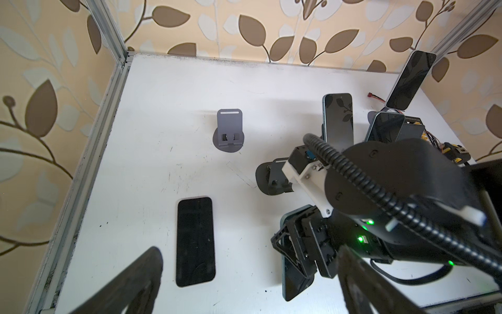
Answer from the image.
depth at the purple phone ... 343 millimeters
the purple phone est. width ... 72 millimeters
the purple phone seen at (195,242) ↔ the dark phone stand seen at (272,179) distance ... 194 millimeters
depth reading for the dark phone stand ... 374 millimeters
